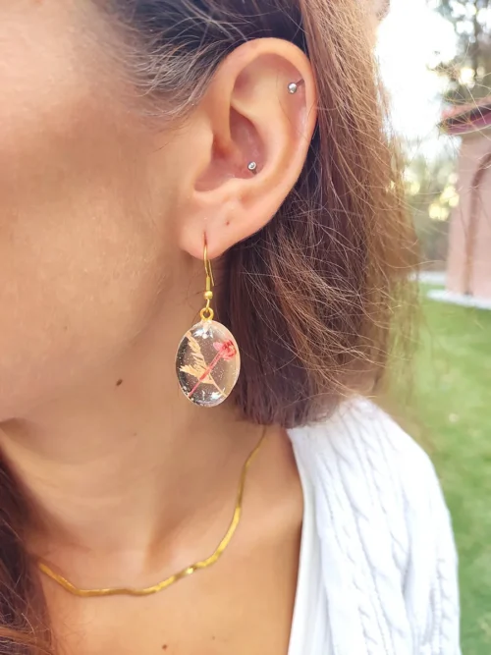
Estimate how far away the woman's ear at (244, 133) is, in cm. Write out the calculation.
Endpoints: (274, 38), (212, 259)
Physical size ~ 6.5 cm
Size in pixels = sqrt((274 - 212)**2 + (259 - 38)**2) = 230 px
Focal length ~ 470 px
Depth = focal length * physical size / size in pixels = 470 * 6.5 / 230 = 13.3 cm
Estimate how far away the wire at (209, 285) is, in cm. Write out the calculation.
Endpoints: (206, 240), (206, 321)
Physical size ~ 2.2 cm
Size in pixels = 321 - 240 = 81 px
Depth = focal length * physical size / size in pixels = 470 * 2.2 / 81 = 12.8 cm
